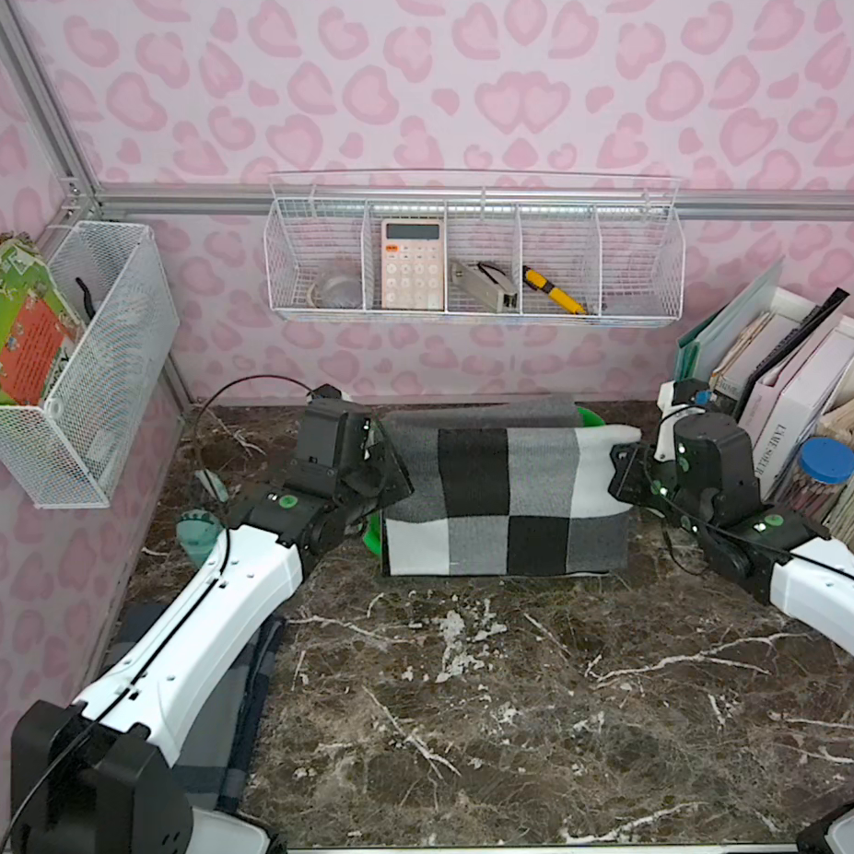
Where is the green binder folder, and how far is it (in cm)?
(707, 341), 86.0 cm
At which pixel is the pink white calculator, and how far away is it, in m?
(404, 284), 0.970 m
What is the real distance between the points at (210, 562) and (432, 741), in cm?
45.1
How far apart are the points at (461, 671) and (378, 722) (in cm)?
12.4
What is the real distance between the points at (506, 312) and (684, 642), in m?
0.509
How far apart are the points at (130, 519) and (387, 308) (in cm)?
54.9
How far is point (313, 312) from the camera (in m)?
0.992
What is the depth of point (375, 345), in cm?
118.3
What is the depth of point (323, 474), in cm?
61.8
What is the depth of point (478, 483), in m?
0.839
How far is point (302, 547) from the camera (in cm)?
56.0
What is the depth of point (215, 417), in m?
1.221
